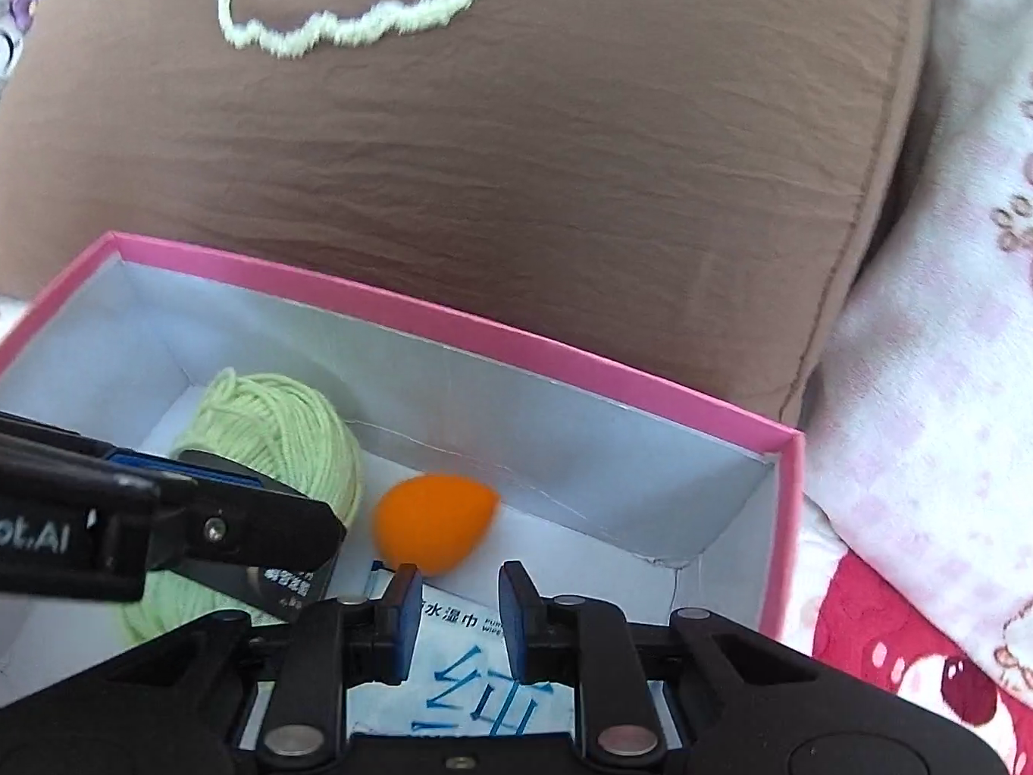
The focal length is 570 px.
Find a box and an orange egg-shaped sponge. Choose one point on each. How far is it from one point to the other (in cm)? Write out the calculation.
Box: at (647, 494), depth: about 19.5 cm
Orange egg-shaped sponge: at (428, 522), depth: about 21.1 cm
Gap across the image: about 8.0 cm
Depth gap = 21.1 - 19.5 = 1.6 cm
Total distance = sqrt(gap across the image^2 + depth gap^2) = sqrt(8.0^2 + 1.6^2) = 8.2 cm
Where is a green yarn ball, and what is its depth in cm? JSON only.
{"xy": [268, 422], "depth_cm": 19.3}
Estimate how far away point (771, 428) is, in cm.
14.2
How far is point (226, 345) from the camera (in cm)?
24.1
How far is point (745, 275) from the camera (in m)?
0.156
